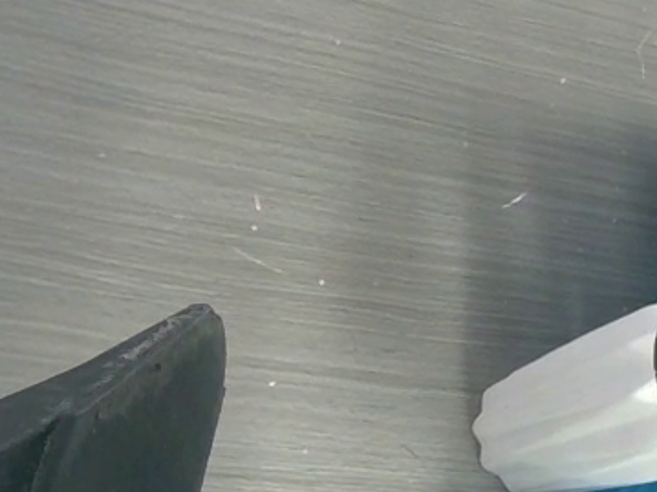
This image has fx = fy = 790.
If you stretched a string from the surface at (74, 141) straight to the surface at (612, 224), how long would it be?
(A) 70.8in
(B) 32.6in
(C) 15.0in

C

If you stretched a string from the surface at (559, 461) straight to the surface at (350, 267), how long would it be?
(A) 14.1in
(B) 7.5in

B

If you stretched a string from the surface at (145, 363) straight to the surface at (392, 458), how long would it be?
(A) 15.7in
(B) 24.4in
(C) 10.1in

A

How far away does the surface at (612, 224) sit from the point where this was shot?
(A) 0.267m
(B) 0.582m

B

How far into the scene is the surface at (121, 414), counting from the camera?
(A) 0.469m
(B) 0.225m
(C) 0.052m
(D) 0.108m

D

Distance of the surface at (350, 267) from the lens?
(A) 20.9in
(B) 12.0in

A

